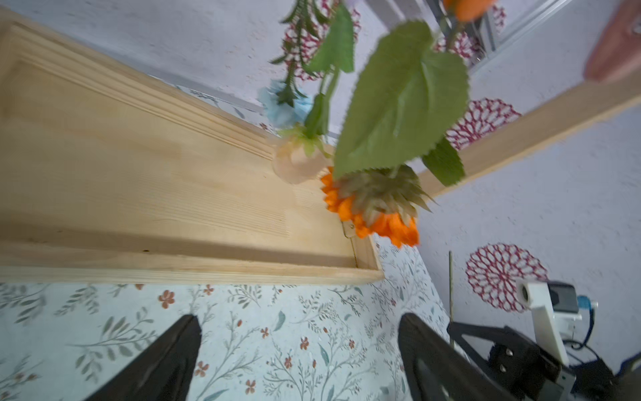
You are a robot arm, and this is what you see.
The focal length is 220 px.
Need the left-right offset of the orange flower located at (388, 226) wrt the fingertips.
63 millimeters to the right
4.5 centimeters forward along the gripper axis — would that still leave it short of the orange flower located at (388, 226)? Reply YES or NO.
YES
